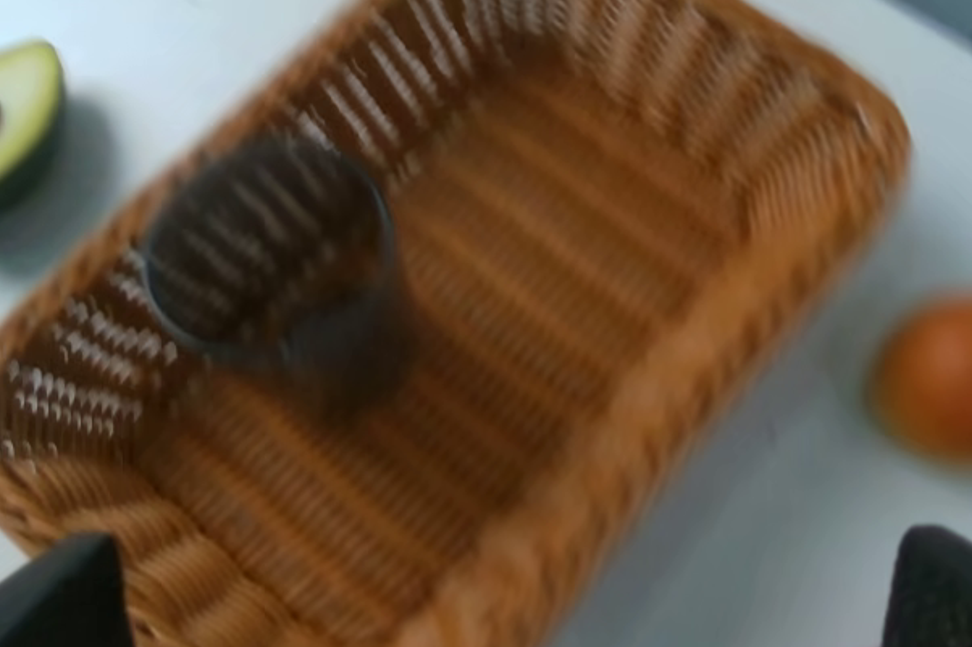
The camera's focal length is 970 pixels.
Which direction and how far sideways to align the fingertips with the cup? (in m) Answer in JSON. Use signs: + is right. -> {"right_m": -0.079}
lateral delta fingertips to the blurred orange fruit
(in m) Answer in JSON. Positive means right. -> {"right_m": 0.151}
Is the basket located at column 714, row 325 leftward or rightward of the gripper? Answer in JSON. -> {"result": "right"}
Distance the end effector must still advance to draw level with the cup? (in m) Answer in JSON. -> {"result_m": 0.251}
